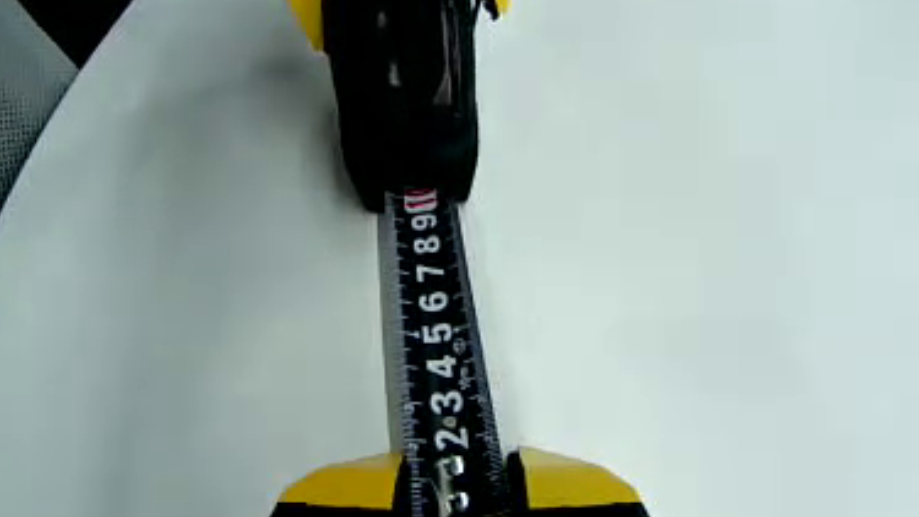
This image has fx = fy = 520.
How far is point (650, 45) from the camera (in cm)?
24.5
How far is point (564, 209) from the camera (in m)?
0.18
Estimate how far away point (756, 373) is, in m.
0.13
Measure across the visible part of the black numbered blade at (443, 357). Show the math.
True size ≈ 2.3 cm
Edge pixels: (393, 366), (480, 352)
Size in pixels = √((480 − 393)² + (366 − 352)²) = 88 px
